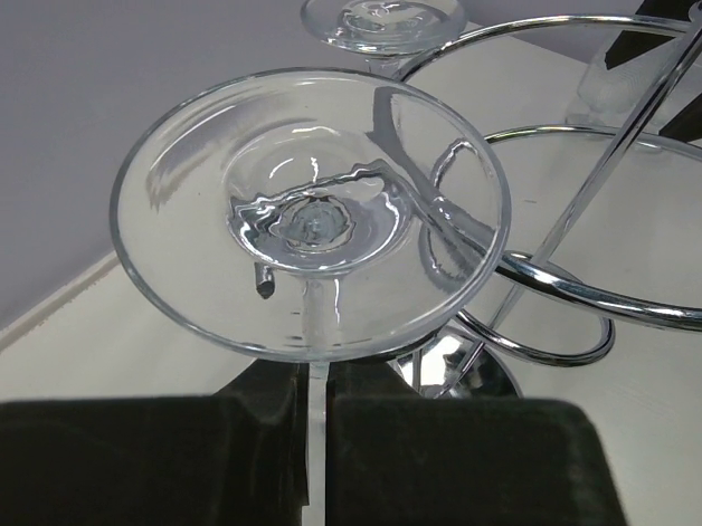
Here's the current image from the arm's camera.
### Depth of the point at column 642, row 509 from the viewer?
28.7 cm

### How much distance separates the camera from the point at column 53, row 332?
33.3 cm

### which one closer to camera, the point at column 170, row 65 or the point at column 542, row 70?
The point at column 170, row 65

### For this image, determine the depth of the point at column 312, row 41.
47.9 cm

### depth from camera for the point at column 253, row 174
15.0 cm

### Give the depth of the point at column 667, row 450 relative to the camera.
31.4 cm

